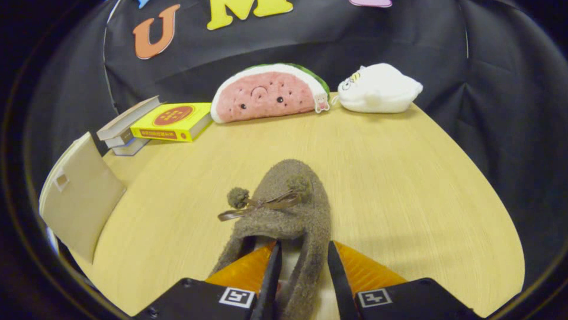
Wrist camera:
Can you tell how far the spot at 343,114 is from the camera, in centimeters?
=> 41.0 centimeters
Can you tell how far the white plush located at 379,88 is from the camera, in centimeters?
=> 33.8 centimeters
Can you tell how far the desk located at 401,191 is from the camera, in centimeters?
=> 19.2 centimeters
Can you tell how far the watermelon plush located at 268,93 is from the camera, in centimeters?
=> 41.9 centimeters
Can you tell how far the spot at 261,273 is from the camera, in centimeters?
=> 9.4 centimeters
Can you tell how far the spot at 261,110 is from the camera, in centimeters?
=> 44.6 centimeters
